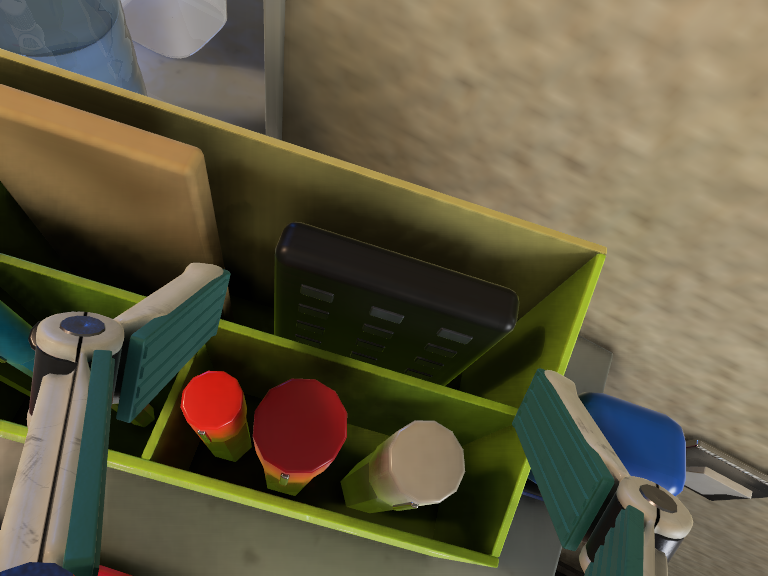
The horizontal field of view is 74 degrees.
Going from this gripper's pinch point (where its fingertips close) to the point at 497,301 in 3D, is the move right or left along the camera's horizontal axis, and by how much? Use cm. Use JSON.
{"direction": "right", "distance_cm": 4.7}

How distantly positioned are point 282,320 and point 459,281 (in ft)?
0.306

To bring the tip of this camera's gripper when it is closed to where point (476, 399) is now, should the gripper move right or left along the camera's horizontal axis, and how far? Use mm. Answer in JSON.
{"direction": "right", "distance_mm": 42}

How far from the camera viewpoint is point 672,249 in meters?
0.277

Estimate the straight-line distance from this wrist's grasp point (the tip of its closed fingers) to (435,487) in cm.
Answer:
4.7

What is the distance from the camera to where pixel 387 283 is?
19.6cm

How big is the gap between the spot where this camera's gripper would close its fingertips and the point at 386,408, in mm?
96

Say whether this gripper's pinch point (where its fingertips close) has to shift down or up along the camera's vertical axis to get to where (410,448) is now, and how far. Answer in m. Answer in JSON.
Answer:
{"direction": "down", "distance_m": 0.030}

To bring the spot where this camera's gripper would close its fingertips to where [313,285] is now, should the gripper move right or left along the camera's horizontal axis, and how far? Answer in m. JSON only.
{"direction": "left", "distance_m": 0.026}

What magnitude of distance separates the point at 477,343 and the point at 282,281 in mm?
86

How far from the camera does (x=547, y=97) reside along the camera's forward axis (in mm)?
237

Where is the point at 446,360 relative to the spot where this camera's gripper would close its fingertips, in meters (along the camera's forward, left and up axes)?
(0.072, -0.032, -0.009)

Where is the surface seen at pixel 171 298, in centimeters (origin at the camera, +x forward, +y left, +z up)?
(14.0, 5.8, -0.3)

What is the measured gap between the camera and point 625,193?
0.856 feet

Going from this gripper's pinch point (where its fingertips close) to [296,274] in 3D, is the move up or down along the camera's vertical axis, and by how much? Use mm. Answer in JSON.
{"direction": "up", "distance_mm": 31}

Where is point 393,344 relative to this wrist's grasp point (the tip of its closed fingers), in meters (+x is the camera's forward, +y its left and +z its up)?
(0.070, -0.007, -0.001)

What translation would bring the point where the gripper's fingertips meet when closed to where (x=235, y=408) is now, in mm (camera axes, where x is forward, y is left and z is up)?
(29, 55, -22)

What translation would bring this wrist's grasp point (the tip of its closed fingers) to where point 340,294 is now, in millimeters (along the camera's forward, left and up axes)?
(36, 15, 23)

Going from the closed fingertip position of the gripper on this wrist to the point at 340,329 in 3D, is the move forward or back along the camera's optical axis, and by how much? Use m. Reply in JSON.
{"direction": "forward", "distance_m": 0.070}

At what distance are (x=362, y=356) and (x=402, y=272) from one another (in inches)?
3.09
